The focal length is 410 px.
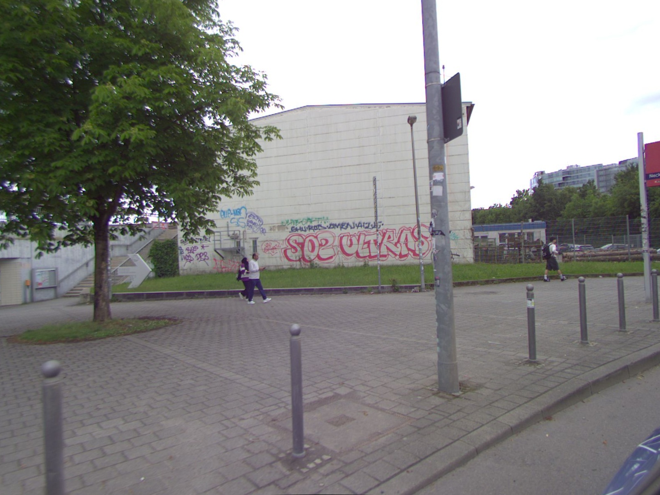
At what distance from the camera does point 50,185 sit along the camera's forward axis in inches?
331

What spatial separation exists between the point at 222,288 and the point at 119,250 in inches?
647

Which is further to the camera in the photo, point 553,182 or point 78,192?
point 553,182

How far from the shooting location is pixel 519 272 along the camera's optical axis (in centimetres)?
1723

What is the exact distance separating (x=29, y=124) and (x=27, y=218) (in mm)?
3395

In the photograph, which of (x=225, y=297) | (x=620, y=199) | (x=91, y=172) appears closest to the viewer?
(x=91, y=172)

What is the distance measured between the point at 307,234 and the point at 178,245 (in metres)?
8.83

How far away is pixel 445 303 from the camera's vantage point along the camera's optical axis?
1113 centimetres

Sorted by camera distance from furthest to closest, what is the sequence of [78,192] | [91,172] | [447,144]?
[78,192] > [91,172] > [447,144]

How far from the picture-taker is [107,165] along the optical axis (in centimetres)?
917

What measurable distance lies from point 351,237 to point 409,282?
861cm

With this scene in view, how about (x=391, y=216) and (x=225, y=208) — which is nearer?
(x=391, y=216)

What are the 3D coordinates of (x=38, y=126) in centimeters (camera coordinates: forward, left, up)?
(848, 612, 246)

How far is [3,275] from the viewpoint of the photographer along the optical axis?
22292 millimetres

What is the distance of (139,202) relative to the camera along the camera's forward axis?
36.5ft

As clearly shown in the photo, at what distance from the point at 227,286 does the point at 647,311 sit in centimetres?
1455

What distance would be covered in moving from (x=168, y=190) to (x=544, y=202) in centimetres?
7837

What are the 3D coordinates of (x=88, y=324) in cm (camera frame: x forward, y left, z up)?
(991, 590, -181)

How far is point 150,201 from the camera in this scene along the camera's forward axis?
11.4 meters

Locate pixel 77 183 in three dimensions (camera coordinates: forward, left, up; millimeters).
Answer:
(10046, 6267, 1527)

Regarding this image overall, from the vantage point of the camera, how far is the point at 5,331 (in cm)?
1078

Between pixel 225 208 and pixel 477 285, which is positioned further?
pixel 225 208

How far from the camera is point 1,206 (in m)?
10.2
